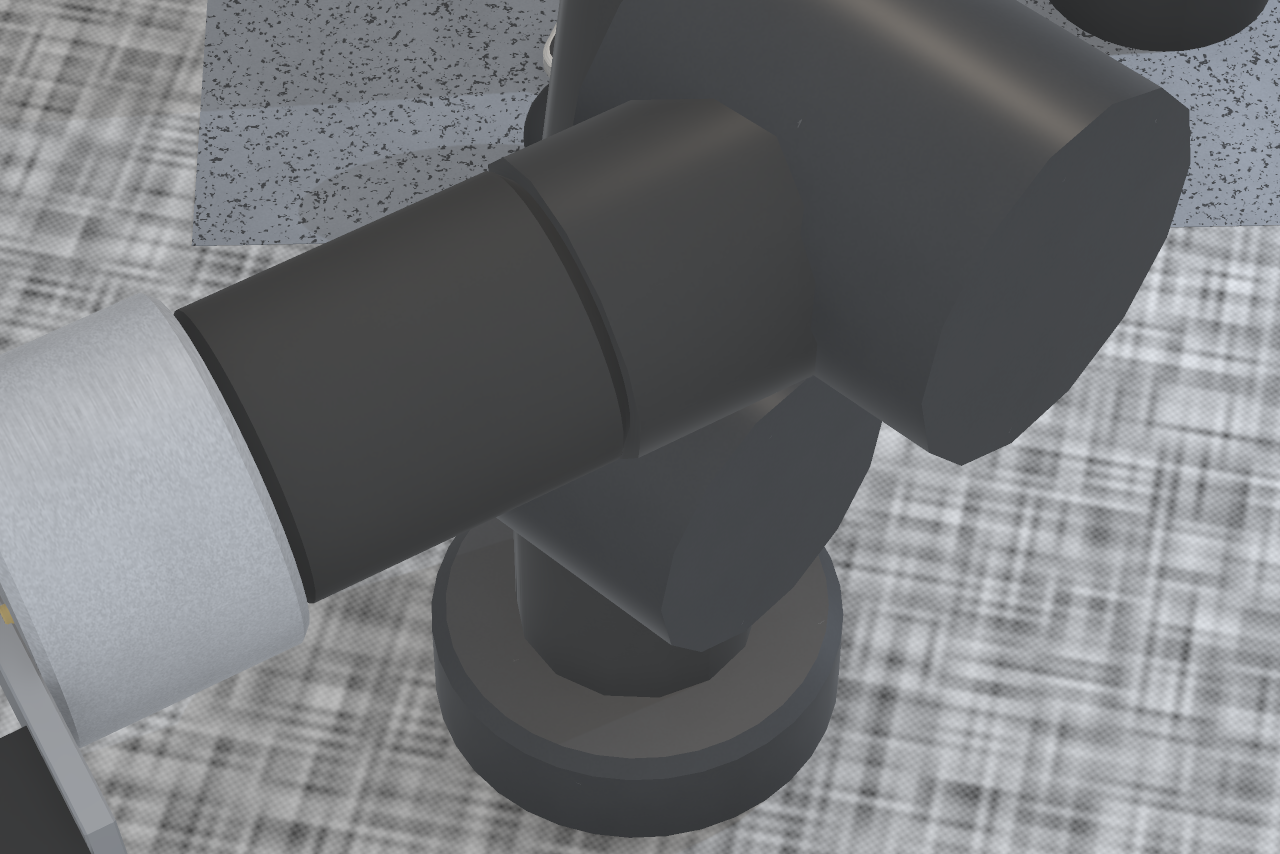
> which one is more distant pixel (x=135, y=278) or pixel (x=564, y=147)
pixel (x=135, y=278)
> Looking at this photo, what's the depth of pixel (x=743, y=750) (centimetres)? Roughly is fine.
roughly 96 cm
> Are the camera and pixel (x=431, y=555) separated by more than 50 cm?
yes
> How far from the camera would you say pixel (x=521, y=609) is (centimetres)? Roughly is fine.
roughly 98 cm
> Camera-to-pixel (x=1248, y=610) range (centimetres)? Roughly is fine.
roughly 103 cm
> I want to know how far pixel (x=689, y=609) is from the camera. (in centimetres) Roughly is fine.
roughly 90 cm
